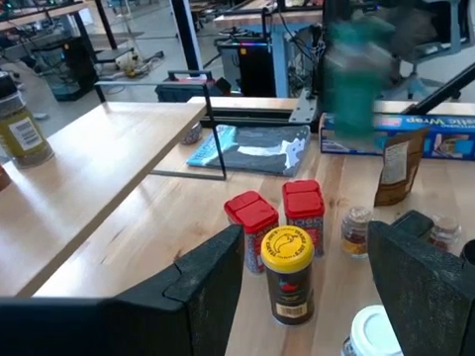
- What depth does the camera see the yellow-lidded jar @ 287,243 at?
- 30.2 centimeters
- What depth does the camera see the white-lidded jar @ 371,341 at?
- 22.3 centimeters
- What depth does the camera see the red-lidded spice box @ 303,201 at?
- 39.0 centimeters
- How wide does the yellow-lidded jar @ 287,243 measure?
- 4.1 centimeters
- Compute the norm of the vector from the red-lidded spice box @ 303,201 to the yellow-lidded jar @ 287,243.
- 9.7 centimeters
